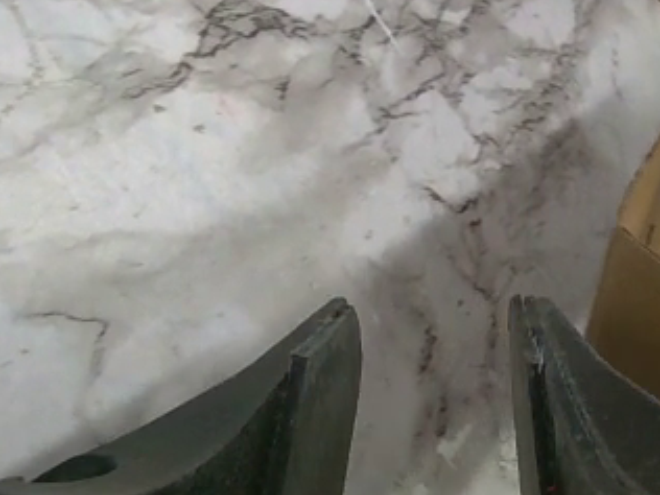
The distance separating the surface at 646,224 and the surface at 362,88 is roughly 11 cm.
The segment joining the surface at 80,239 and the surface at 172,109 has a length of 4 cm.
The surface at 646,224 lies at roughly 17 cm from the camera.
